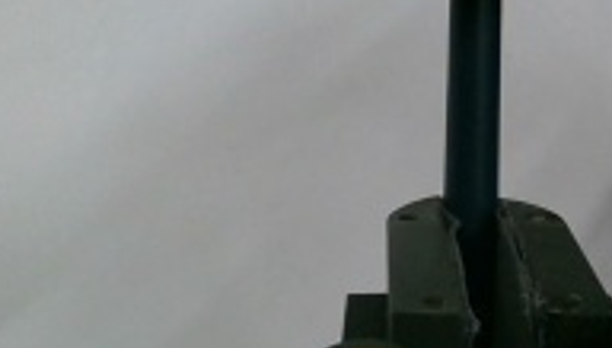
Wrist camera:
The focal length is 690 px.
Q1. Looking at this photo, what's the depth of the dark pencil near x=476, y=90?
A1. 0.082 m

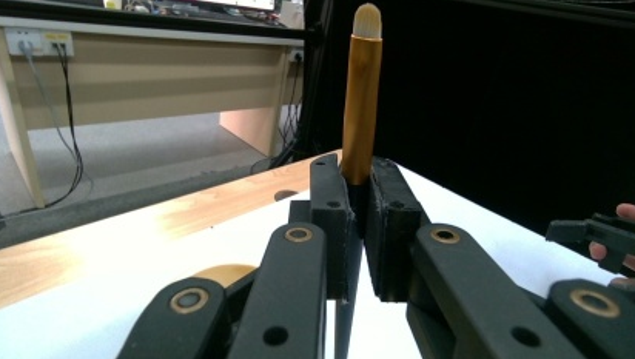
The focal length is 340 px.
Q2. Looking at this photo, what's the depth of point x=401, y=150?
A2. 1.403 m

